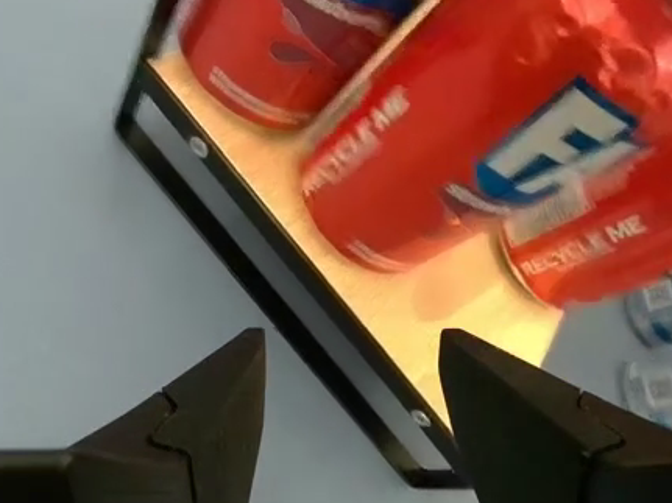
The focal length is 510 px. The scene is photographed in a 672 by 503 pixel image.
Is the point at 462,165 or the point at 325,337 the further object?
the point at 325,337

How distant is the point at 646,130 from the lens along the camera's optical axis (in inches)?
4.81

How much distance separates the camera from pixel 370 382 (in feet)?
0.706

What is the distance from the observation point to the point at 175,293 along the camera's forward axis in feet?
0.610

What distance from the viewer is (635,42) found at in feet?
0.364

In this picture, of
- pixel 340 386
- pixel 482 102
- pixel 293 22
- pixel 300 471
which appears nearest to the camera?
pixel 482 102

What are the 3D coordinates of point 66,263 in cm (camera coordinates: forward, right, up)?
(16.6, -9.2, -0.4)

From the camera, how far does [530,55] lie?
0.119 meters

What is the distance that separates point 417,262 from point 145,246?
102 millimetres

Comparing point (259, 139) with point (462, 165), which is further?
point (259, 139)

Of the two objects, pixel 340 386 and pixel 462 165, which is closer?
pixel 462 165

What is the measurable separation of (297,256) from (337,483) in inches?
3.51

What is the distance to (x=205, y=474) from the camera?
0.203 ft

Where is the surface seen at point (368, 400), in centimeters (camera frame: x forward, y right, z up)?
(21.3, 1.4, -6.3)

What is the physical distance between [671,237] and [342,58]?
0.417ft

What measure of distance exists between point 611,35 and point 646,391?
0.988ft

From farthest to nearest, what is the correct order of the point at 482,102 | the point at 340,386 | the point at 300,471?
the point at 340,386 → the point at 300,471 → the point at 482,102

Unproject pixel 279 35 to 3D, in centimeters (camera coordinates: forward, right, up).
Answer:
(15.6, -1.8, 6.7)

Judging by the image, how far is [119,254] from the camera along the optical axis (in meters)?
0.179

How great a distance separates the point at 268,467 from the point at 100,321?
78mm

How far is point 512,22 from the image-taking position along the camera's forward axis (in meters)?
0.120

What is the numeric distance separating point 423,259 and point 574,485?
12.9 cm

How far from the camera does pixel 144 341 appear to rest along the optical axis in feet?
0.561
